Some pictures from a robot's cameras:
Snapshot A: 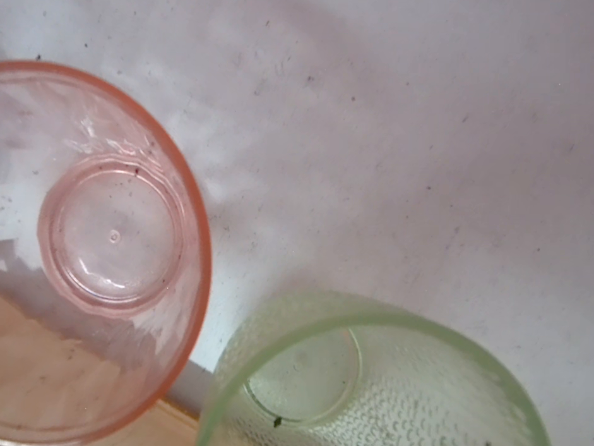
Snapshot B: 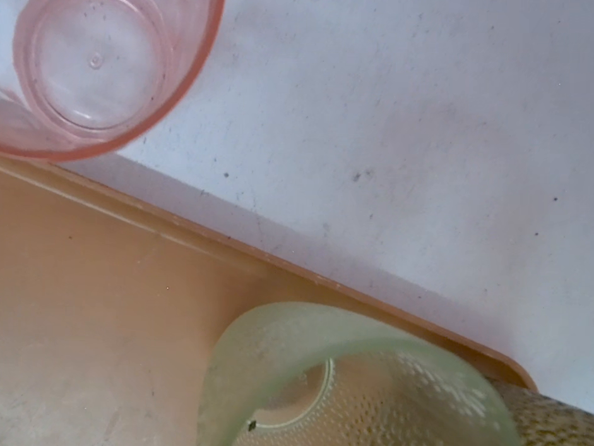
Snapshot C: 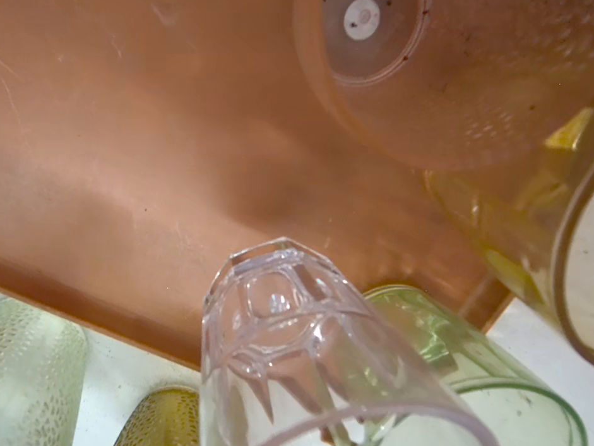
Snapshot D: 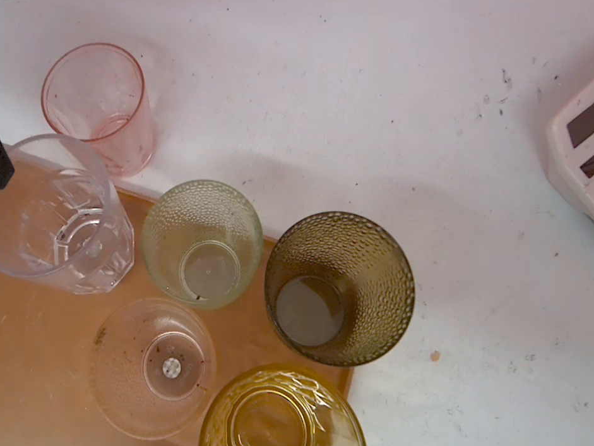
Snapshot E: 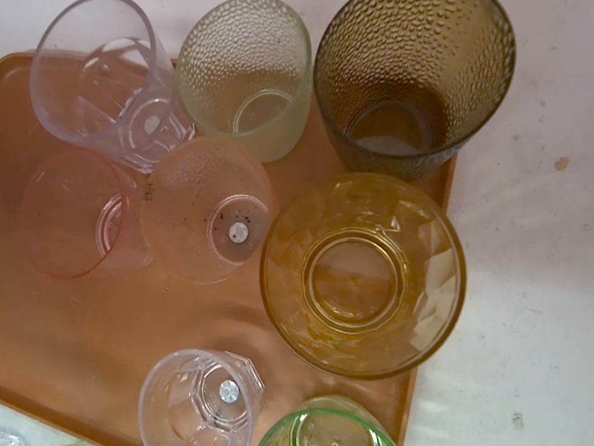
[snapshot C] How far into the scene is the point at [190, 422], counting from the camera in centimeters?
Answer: Roughly 19 cm
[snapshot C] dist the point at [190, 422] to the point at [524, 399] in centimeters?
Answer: Roughly 13 cm
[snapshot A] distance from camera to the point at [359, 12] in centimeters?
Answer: Roughly 16 cm
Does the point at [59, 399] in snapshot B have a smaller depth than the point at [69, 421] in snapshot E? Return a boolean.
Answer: True
